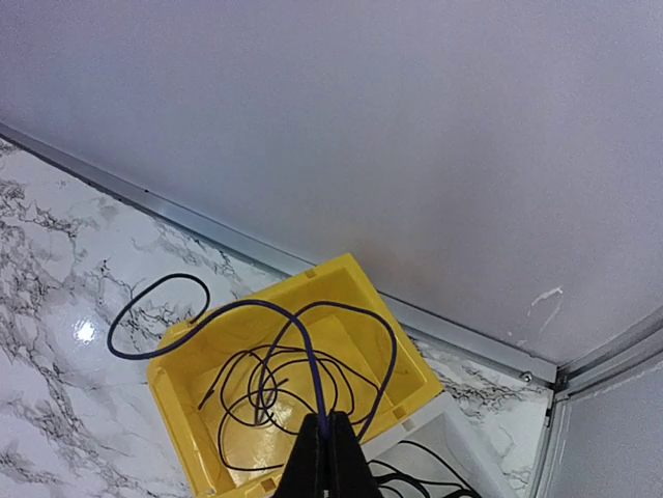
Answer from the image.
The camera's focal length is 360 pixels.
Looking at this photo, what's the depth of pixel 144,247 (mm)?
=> Depth: 343 mm.
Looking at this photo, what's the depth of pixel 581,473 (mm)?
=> Depth: 228 mm.
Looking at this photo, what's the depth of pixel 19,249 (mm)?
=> Depth: 325 mm.
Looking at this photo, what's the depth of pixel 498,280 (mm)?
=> Depth: 262 mm.
